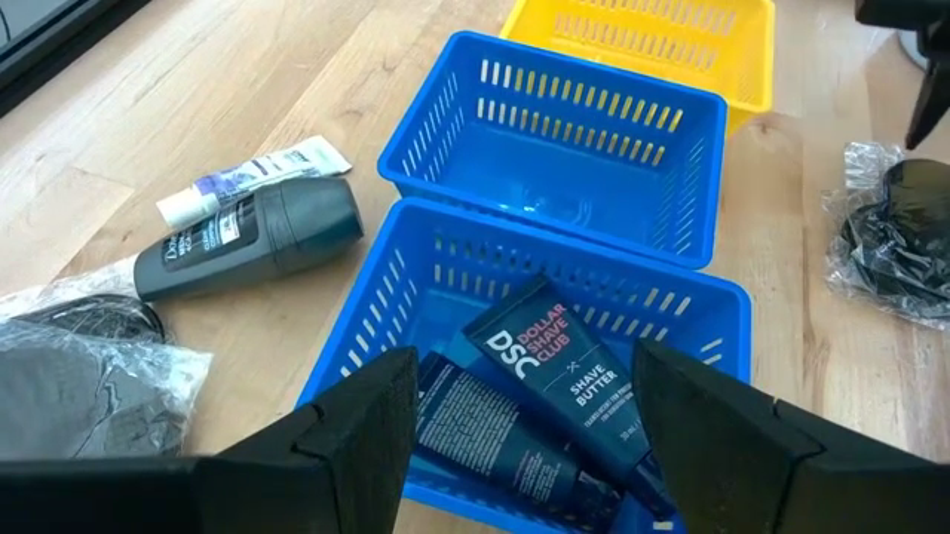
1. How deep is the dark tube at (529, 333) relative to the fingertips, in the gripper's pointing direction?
8.2 centimeters
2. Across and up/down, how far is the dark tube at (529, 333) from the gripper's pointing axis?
right by 1.0 centimeters, down by 3.7 centimeters
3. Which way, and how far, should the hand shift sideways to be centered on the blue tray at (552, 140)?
right by 3.6 centimeters
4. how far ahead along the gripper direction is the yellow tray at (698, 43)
27.2 centimeters
